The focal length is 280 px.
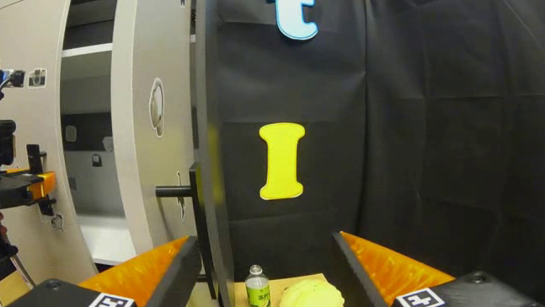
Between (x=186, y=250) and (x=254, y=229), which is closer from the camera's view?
(x=186, y=250)

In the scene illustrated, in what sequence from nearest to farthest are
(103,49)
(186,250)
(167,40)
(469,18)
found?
(186,250) < (167,40) < (103,49) < (469,18)

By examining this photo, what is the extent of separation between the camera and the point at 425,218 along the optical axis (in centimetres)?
79.5

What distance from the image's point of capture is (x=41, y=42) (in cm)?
30.5

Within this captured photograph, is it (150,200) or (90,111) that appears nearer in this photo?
(150,200)

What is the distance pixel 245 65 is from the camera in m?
0.88

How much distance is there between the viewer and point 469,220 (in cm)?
63.3

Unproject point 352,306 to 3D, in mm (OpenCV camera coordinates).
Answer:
(36, 80, 101)

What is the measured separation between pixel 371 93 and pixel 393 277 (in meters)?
1.02

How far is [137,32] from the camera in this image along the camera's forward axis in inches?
5.83

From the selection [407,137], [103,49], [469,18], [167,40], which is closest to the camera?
[167,40]

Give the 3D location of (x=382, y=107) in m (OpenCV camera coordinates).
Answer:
(0.423, -0.189, 0.962)

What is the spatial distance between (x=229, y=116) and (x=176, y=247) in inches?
30.76

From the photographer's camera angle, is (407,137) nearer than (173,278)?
No

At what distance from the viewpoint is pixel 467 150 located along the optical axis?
64.9 cm

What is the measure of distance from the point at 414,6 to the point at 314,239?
1.09 meters

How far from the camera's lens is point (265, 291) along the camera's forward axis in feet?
2.10

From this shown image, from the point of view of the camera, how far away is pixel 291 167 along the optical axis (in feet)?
3.21

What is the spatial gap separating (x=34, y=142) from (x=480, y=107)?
1.05m

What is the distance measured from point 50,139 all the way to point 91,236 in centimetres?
33.0

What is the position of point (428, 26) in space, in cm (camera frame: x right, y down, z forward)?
(54.1, -46.3, 70.8)

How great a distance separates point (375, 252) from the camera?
123 mm

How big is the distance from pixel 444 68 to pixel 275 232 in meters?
0.88
